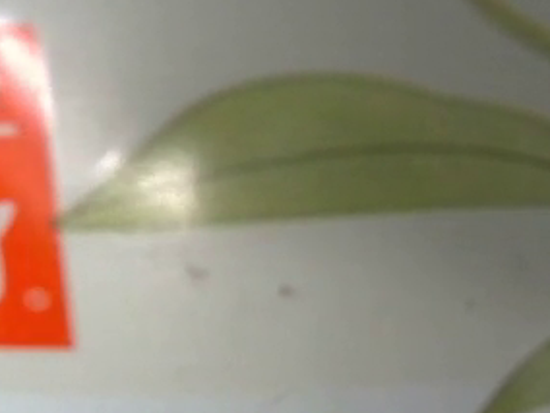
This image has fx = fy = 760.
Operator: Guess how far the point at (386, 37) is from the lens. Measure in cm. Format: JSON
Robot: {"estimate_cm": 4.4}
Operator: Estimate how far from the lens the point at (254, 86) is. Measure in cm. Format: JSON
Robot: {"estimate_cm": 4.5}
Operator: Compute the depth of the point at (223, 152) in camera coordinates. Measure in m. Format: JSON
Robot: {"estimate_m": 0.045}
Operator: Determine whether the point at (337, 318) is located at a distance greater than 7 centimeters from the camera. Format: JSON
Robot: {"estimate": false}
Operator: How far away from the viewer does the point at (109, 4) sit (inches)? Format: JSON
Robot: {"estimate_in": 1.8}
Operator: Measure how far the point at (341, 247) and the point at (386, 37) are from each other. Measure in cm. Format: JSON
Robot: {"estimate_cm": 1.2}
